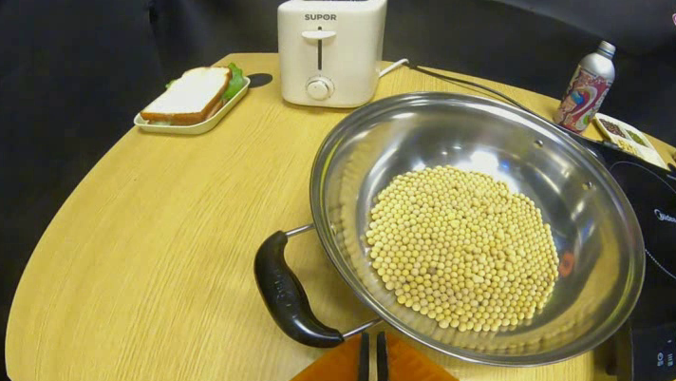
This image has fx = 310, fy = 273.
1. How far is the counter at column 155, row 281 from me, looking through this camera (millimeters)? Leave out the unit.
197
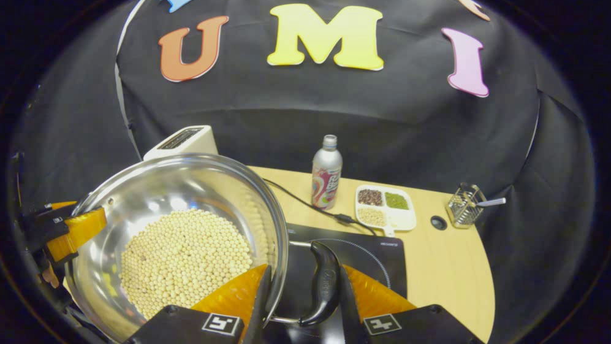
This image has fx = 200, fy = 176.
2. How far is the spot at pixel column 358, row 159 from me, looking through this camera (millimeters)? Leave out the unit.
677
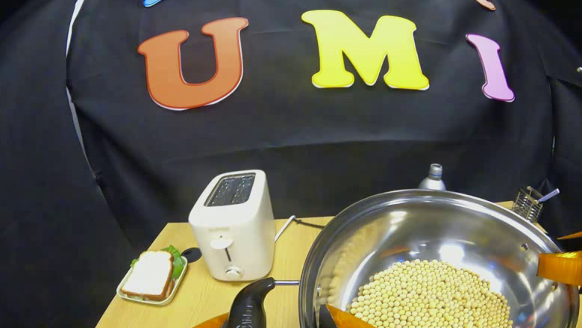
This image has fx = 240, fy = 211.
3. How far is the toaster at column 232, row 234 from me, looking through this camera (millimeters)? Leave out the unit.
327
